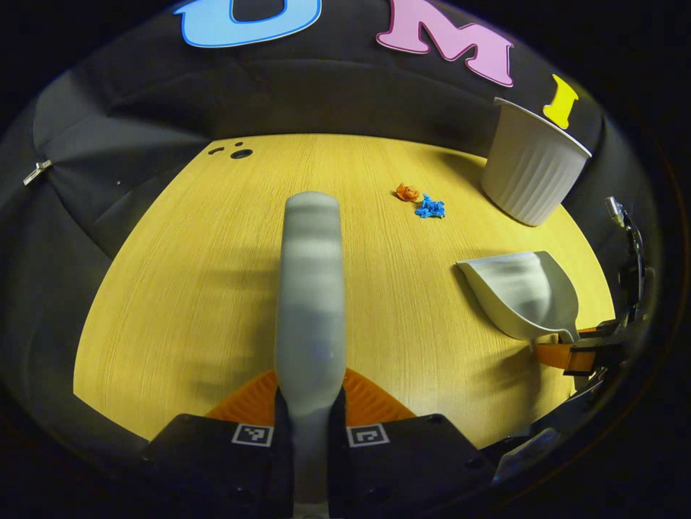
Input: How far is the spot at (x=134, y=285) located from the spot at (x=324, y=427)?
a: 308 millimeters
b: 541 millimeters
c: 951 millimeters
Output: a: 308 millimeters
Input: How far is the spot at (x=162, y=365) located from the spot at (x=134, y=316)?
a: 164 millimeters
b: 25 millimeters
c: 47 millimeters
d: 88 millimeters
Output: d: 88 millimeters
Input: How far is the spot at (x=342, y=119) located from the spot at (x=138, y=181)?
a: 1907 millimeters
b: 3361 millimeters
c: 614 millimeters
d: 1082 millimeters
Output: c: 614 millimeters
Input: depth from camera for the spot at (x=127, y=299)
a: 196 millimeters
b: 92 millimeters
Output: a: 196 millimeters
